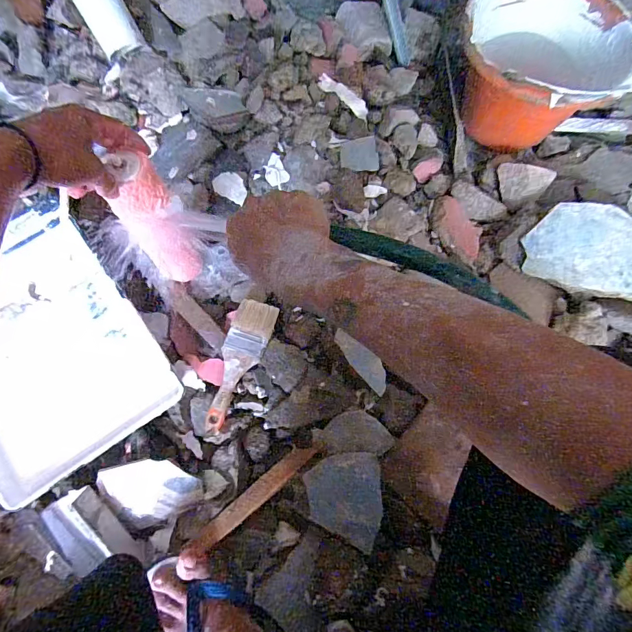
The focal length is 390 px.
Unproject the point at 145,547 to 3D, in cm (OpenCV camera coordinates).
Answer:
(-23.2, 31.4, 53.0)

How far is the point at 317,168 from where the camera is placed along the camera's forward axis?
0.673 meters

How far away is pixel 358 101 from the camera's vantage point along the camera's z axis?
0.695 meters

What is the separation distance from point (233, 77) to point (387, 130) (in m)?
0.297

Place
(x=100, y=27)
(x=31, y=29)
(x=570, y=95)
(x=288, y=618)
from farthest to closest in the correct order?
(x=31, y=29), (x=100, y=27), (x=570, y=95), (x=288, y=618)

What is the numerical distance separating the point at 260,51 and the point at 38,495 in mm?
810

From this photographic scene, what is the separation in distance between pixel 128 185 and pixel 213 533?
42.1 centimetres

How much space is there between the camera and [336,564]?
0.502 metres

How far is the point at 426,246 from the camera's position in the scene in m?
0.655

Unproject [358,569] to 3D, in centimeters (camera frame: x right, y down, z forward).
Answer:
(5.4, 32.3, 49.6)

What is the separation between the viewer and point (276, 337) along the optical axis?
1.903 ft

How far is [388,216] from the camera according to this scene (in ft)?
2.153

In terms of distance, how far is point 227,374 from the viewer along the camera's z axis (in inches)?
21.91

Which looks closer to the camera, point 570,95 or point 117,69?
point 570,95

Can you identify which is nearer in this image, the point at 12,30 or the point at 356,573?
the point at 356,573

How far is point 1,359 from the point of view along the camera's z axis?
1.873 feet

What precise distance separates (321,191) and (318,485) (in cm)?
46.2

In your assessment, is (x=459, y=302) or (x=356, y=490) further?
(x=356, y=490)

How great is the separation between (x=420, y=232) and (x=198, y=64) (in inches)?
20.44

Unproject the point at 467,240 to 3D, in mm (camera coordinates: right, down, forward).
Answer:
(248, -123, 639)

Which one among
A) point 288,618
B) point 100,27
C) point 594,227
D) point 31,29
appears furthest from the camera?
point 31,29

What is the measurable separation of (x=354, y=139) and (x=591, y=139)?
0.426m

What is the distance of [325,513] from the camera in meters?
0.514
